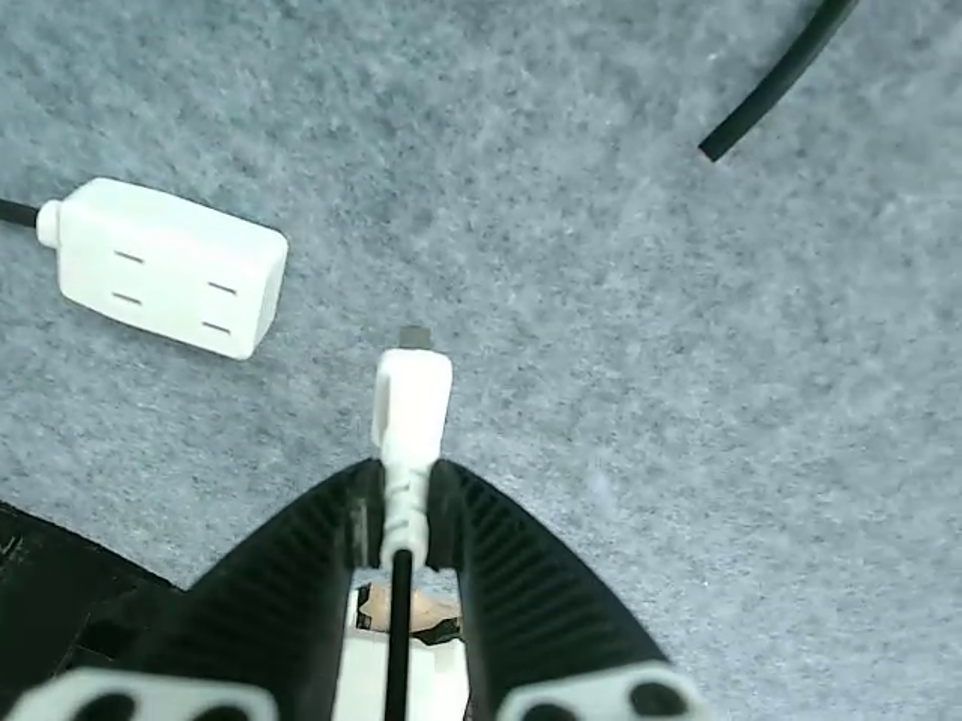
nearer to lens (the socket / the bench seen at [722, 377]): the socket
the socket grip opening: 34 millimetres
